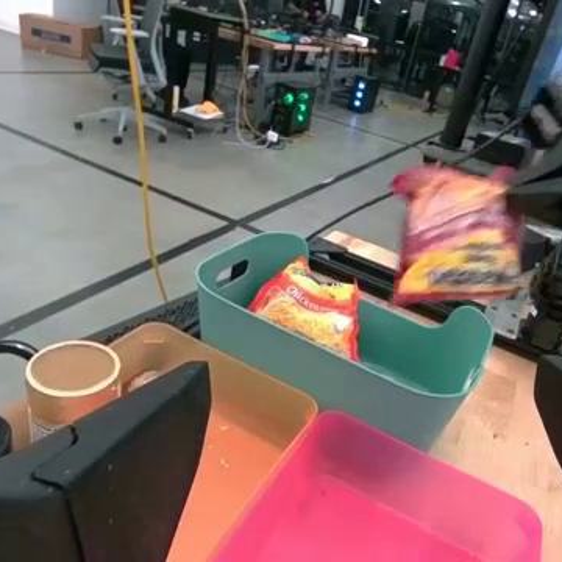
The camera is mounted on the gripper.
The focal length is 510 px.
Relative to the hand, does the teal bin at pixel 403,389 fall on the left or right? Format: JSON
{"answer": "right"}
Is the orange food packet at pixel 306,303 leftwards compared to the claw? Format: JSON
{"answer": true}
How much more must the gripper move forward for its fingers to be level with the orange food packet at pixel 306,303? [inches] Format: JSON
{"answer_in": 15.7}
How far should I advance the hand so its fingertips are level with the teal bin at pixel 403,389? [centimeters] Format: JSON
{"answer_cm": 24.0}
